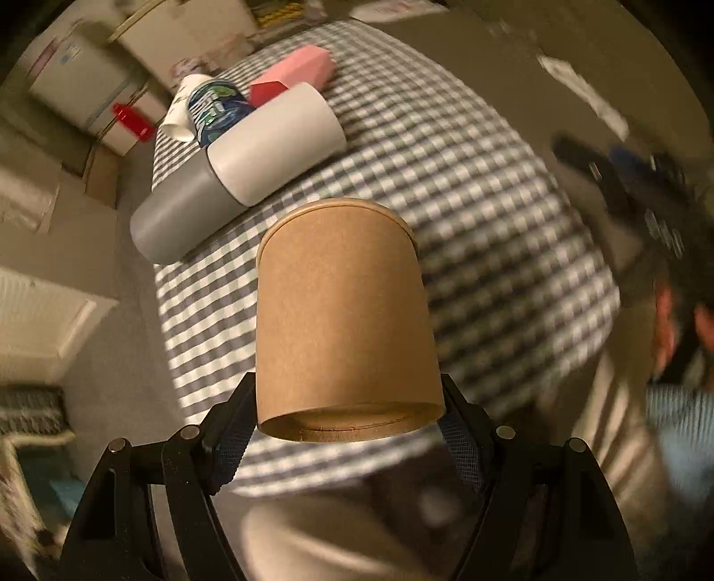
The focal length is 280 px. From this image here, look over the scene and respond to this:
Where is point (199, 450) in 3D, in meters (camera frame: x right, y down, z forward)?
(-0.045, 0.044, 0.067)

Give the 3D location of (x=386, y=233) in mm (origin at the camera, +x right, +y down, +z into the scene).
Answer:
(16, -29, 107)

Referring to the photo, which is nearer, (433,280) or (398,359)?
(398,359)

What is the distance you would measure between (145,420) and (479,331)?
1.206 meters

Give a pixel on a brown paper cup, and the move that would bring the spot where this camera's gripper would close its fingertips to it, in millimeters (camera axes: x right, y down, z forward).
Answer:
(343,322), offset (-1, -30, -47)

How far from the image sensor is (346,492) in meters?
0.172

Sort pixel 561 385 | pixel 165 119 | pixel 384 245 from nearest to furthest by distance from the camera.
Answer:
pixel 384 245 → pixel 561 385 → pixel 165 119

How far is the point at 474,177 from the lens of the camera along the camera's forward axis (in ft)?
0.614

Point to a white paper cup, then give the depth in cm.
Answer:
(183, 112), 22.5 cm

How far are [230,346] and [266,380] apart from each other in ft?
0.460

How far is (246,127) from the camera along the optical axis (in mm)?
164

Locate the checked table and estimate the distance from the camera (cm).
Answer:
(468,188), 18.7 cm

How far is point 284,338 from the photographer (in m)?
0.087

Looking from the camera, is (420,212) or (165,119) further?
(165,119)

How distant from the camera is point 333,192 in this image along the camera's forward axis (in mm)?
213

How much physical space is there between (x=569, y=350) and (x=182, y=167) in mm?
332

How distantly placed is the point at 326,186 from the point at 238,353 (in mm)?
155

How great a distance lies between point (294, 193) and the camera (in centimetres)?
22.1

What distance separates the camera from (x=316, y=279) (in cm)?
9.2

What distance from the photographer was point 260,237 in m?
0.221
